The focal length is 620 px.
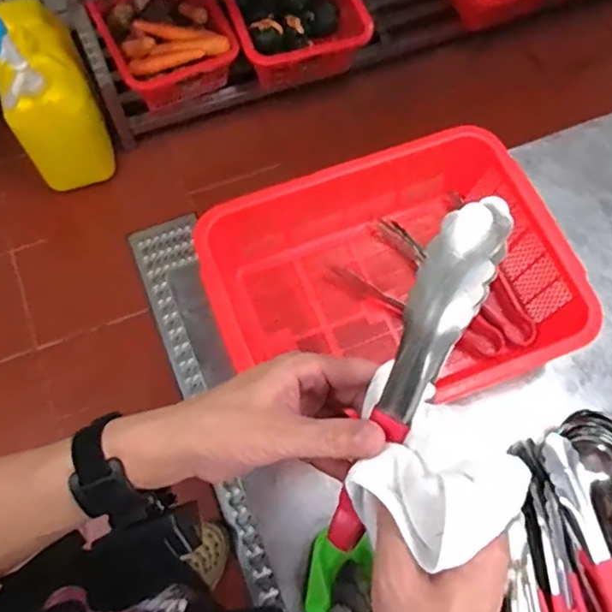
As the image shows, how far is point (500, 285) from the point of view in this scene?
2.553 feet

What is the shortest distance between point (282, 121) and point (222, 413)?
1.711 metres

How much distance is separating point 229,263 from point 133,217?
121.5 cm

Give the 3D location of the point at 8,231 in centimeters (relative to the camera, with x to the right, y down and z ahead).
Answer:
(-84.7, -21.3, 175.7)

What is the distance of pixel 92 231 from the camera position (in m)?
1.839

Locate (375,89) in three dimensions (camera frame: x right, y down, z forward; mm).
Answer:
(223, -696, 1974)

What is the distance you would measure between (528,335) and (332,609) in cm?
39.4

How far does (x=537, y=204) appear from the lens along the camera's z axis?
0.739 metres

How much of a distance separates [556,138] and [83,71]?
44.25 inches

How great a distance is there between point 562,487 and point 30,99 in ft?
4.327

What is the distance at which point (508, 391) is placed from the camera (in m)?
0.761

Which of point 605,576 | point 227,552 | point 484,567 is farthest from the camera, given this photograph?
point 227,552

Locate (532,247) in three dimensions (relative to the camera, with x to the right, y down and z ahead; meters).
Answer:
(0.273, -0.070, 0.739)

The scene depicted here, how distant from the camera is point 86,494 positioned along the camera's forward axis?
0.382 meters

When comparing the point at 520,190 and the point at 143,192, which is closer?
the point at 520,190

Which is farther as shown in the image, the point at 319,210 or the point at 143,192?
the point at 143,192

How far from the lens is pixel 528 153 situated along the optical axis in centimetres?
88.8

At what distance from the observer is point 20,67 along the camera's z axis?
1339mm

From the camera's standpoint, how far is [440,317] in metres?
0.318

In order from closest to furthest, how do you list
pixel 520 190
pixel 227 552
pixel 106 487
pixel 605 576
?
pixel 106 487 → pixel 605 576 → pixel 520 190 → pixel 227 552

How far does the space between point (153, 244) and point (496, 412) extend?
3.845ft

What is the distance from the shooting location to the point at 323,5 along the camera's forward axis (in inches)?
67.19
